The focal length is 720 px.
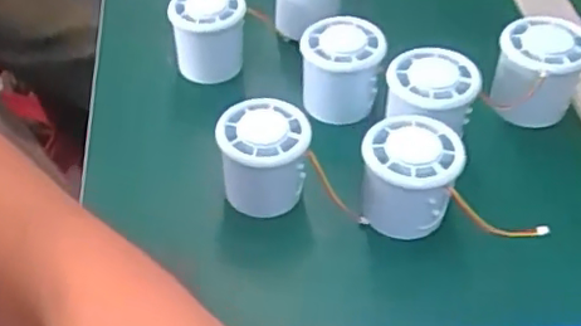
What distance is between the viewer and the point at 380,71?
0.511 m

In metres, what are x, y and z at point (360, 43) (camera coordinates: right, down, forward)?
(0.047, -0.082, 0.510)

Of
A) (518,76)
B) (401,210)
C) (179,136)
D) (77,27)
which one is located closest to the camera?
(401,210)

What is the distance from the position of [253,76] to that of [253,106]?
0.128 meters

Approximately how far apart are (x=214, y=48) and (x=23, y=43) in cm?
57.6

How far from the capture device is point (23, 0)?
980mm

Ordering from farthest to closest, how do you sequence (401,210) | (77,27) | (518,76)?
(77,27)
(518,76)
(401,210)

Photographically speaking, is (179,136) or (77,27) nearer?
(179,136)

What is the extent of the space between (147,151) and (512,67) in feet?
1.073

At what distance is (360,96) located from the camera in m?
0.513

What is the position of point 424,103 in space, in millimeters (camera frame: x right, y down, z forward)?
(83, -37, 472)

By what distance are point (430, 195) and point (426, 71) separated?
0.096 meters

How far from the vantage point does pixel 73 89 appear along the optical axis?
1.013 m

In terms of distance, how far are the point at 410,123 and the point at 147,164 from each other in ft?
1.003

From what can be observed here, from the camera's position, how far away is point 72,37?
995 mm

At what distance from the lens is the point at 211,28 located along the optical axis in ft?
1.700

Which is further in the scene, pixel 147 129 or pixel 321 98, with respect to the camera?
pixel 147 129

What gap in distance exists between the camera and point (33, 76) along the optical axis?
1013 millimetres

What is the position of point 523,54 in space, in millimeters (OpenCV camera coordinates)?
(154, -72, 509)

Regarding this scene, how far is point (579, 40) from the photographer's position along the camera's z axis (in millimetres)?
511

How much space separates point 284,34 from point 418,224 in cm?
21.3

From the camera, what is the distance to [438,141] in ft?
1.460
